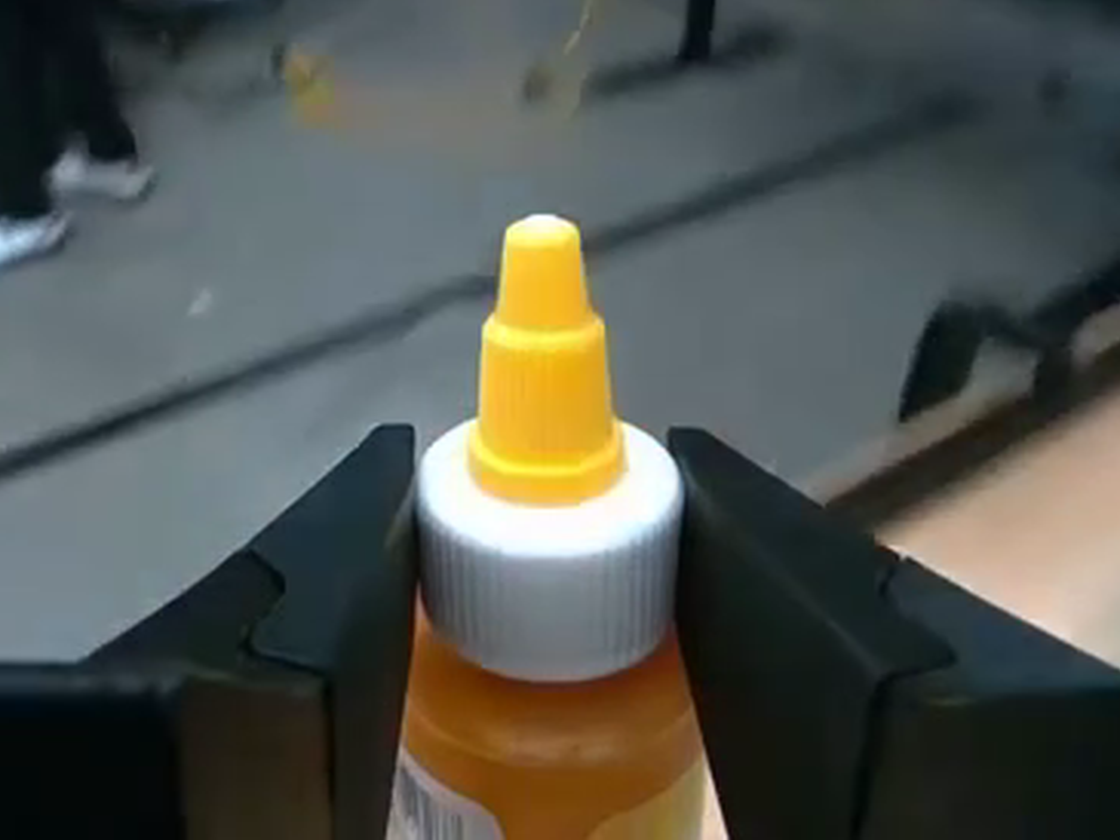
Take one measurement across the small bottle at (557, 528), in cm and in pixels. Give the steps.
True size ≈ 2.3 cm
Endpoints: (421, 528), (676, 528)
Apparent size = 676 − 421 = 255 px
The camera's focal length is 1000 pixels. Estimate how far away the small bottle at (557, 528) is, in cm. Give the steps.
Distance = focal length × true size / apparent size = 1000 × 2.3 / 255 = 9.0 cm
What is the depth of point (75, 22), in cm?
224.8
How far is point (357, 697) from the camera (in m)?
0.072
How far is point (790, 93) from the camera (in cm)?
279.1
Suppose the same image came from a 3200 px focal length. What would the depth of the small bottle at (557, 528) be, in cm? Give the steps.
Distance = focal length × true size / apparent size = 3200 × 2.3 / 255 = 28.9 cm
